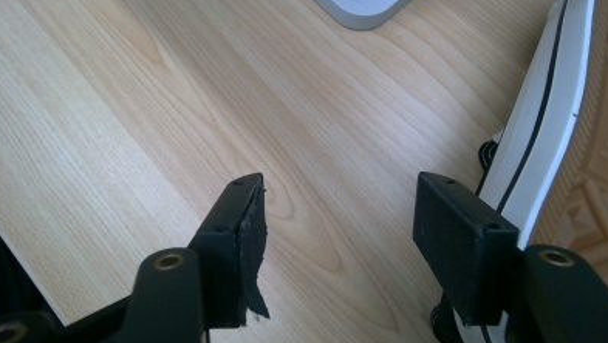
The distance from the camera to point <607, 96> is 4.8 in.
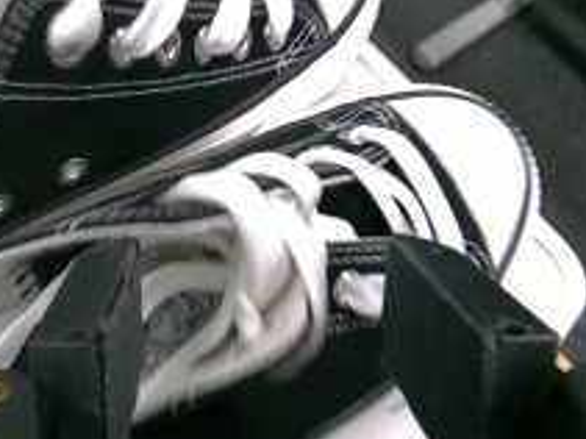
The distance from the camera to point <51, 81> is 5.0 in.
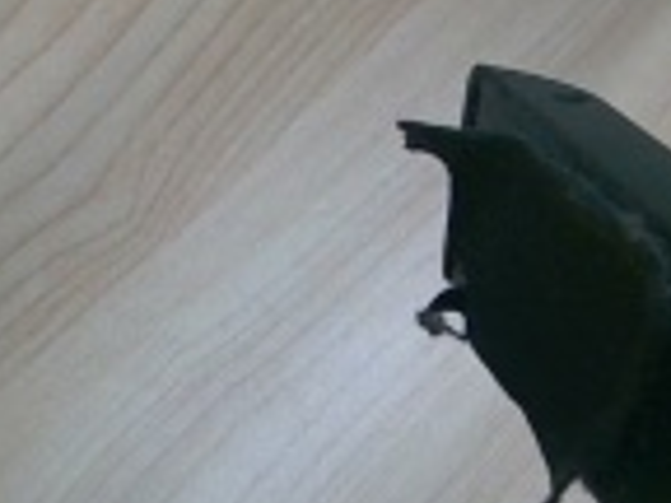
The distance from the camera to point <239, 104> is 9.0 in.
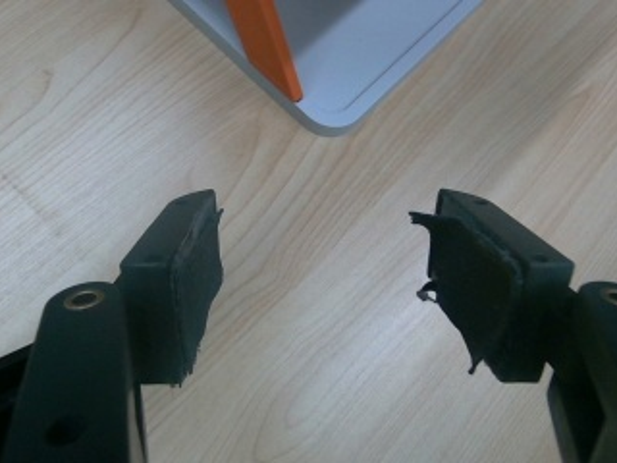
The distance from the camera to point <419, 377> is 8.8 in.
